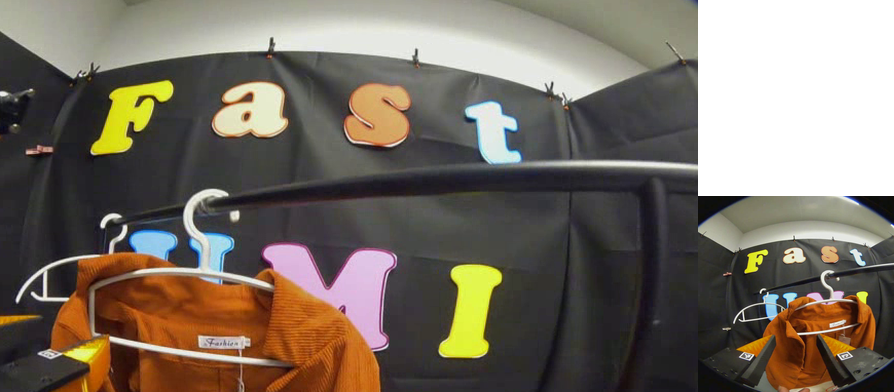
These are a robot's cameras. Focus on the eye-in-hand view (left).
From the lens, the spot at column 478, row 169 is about 18.1 cm away.
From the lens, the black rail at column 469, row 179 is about 18.3 cm away.
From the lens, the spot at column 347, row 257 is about 86.9 cm away.
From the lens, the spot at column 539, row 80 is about 137.8 cm away.
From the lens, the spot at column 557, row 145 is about 108.0 cm away.
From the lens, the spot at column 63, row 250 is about 74.9 cm away.
